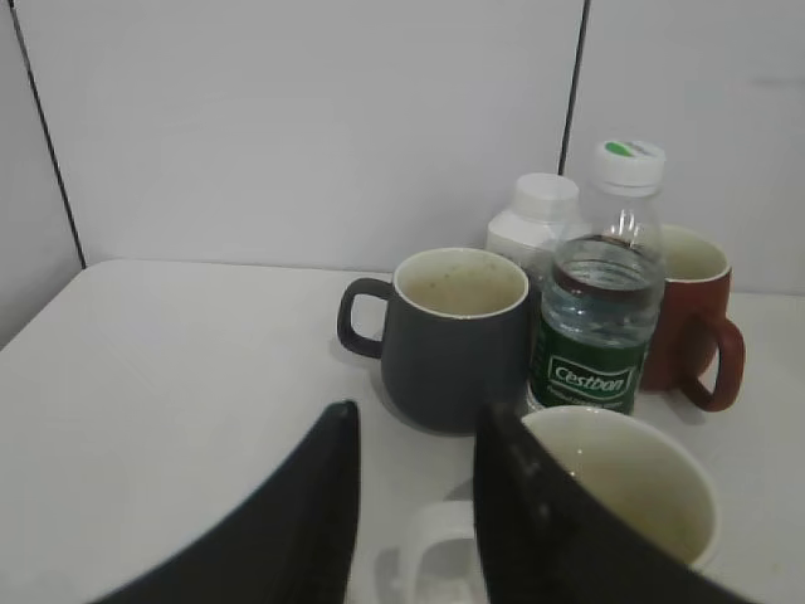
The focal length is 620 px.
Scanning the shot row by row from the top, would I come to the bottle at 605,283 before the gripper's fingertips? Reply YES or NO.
YES.

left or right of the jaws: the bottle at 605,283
Right.

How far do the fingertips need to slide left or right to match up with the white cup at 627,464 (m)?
0.091 metres right.

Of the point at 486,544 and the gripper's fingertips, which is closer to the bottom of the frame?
The point at 486,544.

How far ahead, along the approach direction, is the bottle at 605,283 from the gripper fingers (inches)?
7.2 inches.

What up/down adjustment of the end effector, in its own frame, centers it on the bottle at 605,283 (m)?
0.035 metres down.

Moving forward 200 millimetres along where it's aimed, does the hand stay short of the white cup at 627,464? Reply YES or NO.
NO.

